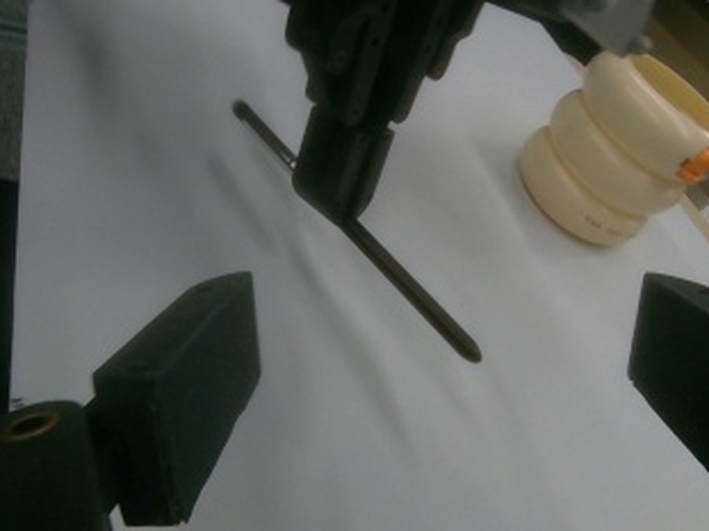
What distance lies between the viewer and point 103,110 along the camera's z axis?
0.734ft

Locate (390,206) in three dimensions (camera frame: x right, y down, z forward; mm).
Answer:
(20, -32, 266)

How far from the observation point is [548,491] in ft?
0.66

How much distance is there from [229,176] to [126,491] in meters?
0.18

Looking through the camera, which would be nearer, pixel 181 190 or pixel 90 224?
pixel 90 224

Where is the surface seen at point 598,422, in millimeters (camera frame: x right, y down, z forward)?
(122, 79, 236)

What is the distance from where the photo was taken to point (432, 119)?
13.28 inches

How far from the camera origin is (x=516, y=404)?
0.726 feet

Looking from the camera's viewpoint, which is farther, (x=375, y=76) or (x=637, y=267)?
(x=637, y=267)

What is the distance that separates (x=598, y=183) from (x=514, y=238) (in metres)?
0.06

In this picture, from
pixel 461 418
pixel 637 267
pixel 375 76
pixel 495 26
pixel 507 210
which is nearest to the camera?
pixel 375 76

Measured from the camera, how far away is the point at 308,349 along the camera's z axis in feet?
0.64

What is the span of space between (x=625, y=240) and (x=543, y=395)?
15.4cm

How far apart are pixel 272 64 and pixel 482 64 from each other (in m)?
0.22

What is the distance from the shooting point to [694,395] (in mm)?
79

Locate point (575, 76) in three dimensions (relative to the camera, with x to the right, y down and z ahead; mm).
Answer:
(244, -209, 523)

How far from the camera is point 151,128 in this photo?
229 millimetres

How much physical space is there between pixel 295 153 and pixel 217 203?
0.190 ft

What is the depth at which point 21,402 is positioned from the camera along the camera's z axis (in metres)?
0.15

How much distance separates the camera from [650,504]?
219mm

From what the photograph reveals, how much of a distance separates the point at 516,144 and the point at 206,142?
234 mm

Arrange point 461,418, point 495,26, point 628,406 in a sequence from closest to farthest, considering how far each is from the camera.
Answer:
point 461,418
point 628,406
point 495,26

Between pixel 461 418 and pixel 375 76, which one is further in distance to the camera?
pixel 461 418
